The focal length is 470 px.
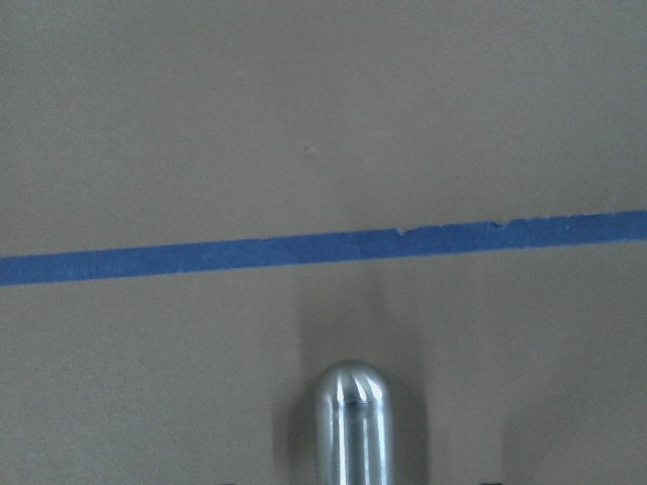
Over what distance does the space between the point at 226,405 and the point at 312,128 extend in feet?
0.326

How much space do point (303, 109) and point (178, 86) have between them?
43 millimetres

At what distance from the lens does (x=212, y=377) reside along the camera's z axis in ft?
0.534

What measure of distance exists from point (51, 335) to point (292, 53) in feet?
0.422

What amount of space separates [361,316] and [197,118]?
8.7cm

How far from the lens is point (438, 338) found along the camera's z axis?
15.9cm

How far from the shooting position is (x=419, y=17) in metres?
0.155

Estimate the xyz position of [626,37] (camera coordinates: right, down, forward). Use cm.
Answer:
(9.8, -6.8, 15.2)

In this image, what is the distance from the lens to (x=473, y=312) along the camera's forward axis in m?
0.158

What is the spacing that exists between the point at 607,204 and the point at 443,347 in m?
0.071

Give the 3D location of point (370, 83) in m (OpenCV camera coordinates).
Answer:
(0.015, -0.054, 0.156)

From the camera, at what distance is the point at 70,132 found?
16.1cm

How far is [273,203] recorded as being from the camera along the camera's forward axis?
0.159 meters

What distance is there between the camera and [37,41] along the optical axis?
16.1 cm

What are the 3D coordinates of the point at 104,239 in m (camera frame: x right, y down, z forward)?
(-0.076, -0.002, 0.162)

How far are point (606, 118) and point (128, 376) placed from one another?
183mm

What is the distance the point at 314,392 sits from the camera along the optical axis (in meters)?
0.160

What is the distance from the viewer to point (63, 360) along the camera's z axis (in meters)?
0.165
